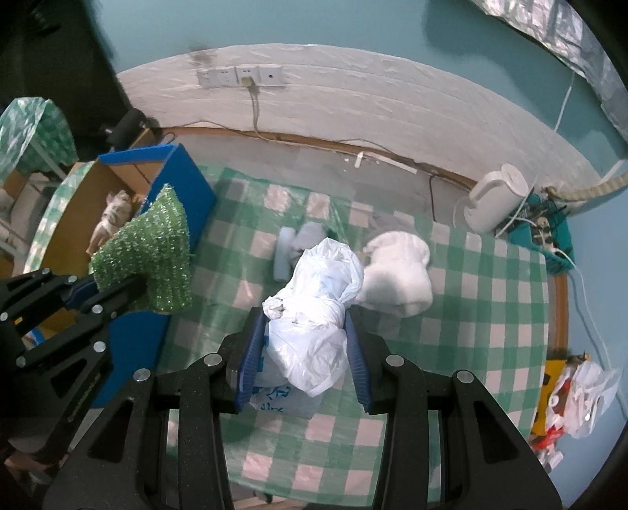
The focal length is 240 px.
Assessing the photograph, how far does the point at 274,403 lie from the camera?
10.2cm

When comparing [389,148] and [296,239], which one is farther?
[389,148]

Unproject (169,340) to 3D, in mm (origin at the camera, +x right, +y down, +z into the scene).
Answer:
(-165, 107, 252)

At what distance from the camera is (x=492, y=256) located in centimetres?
28.5

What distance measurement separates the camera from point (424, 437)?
4.2cm

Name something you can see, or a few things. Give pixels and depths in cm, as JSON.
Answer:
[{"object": "fluffy white cloth", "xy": [396, 271], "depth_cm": 23.4}, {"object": "white kettle", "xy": [496, 200], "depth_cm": 55.7}, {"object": "crumpled white plastic bag", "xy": [314, 314], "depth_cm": 10.5}]

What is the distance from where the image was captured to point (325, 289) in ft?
0.361

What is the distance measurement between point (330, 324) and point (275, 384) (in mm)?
39

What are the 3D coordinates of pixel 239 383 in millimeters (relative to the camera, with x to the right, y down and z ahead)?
(-21, 42, 69)

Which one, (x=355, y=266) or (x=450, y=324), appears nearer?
(x=355, y=266)

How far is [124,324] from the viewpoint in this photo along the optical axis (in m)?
0.185

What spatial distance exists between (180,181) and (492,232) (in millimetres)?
954

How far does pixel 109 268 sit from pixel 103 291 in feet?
0.050

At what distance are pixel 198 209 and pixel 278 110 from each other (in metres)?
0.656

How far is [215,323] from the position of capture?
0.270 metres

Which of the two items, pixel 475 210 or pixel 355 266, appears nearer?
pixel 355 266

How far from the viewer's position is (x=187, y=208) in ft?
0.871

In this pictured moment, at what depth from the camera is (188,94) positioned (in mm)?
741
